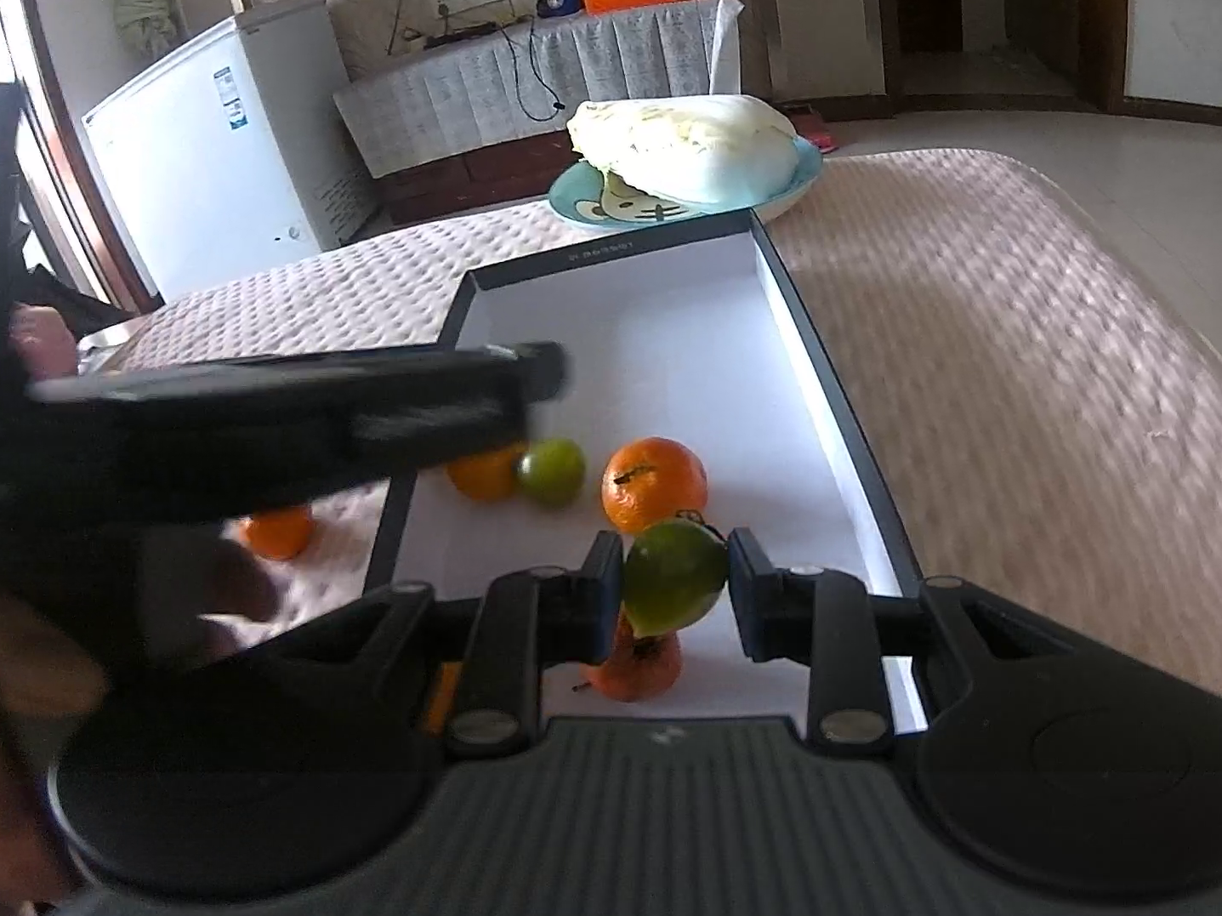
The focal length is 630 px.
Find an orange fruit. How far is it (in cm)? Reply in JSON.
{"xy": [653, 479], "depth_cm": 22.1}
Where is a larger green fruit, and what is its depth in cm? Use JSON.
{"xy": [677, 560], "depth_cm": 12.8}
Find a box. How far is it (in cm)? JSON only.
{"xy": [682, 326], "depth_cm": 34.2}
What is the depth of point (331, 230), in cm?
174.9
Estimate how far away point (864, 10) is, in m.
1.73
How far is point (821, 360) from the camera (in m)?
0.24
